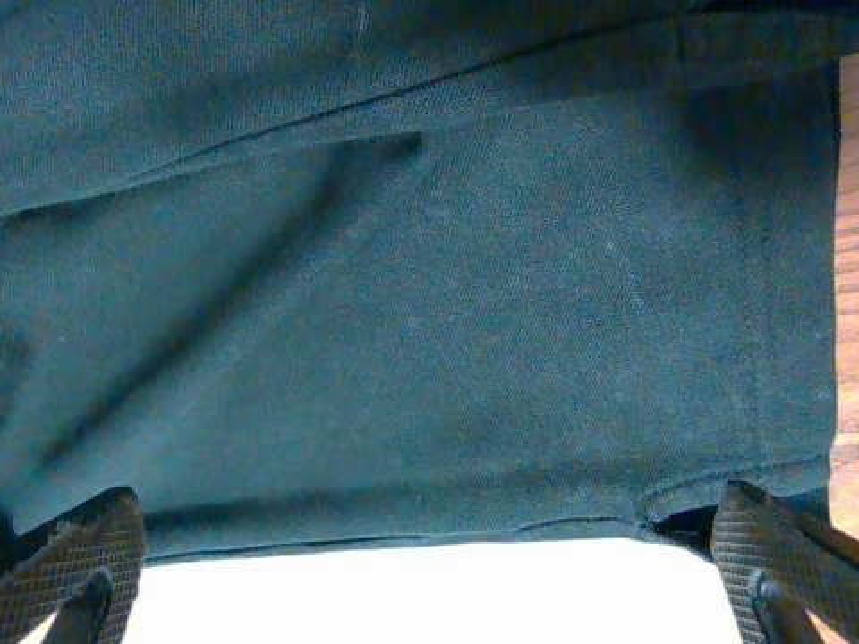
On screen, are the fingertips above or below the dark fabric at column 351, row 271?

below

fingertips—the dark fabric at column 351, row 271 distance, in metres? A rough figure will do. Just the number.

0.08

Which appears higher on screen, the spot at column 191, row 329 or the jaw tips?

the spot at column 191, row 329

